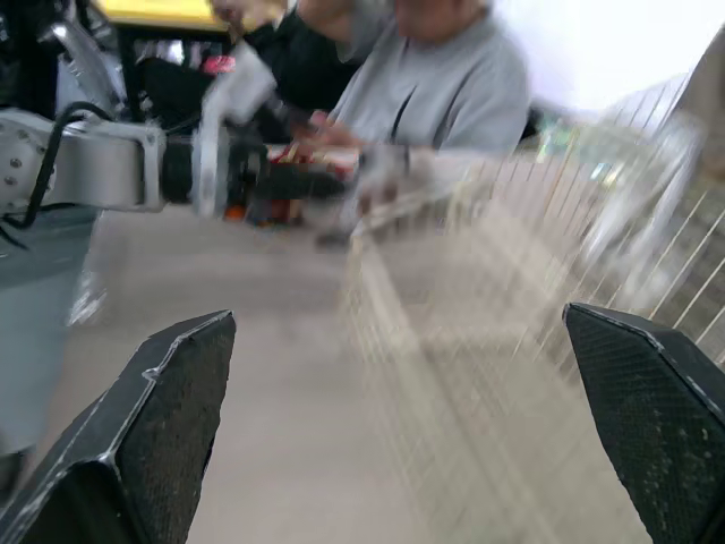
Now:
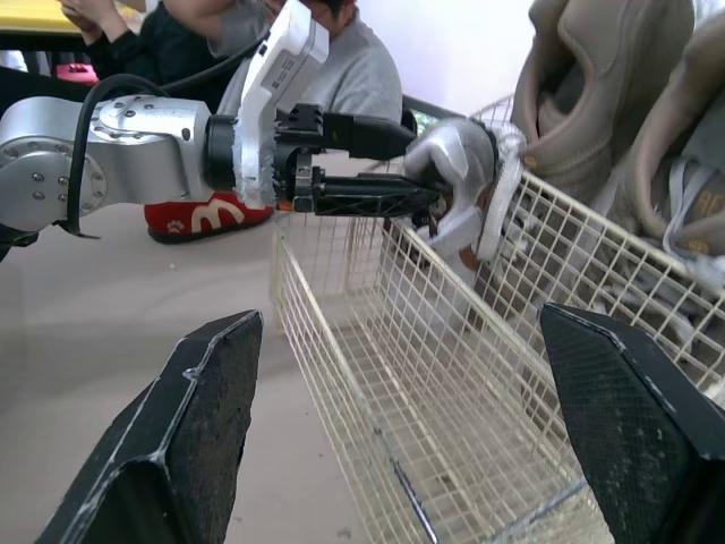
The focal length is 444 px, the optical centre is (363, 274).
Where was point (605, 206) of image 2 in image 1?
out of view
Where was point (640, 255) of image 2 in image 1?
out of view
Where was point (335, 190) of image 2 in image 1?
moved
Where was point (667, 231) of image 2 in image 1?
out of view
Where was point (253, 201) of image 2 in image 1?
moved
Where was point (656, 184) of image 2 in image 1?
out of view
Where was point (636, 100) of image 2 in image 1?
out of view
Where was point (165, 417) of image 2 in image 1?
on the gripper
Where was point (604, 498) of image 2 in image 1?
on the gripper
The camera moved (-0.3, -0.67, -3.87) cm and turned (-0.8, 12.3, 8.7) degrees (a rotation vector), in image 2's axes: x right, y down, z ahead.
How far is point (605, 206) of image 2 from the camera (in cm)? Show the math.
In image 1: out of view, so can't triangulate
Estimated depth ≈ 25.5 cm
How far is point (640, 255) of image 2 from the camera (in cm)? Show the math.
In image 1: out of view, so can't triangulate
Estimated depth ≈ 20.9 cm
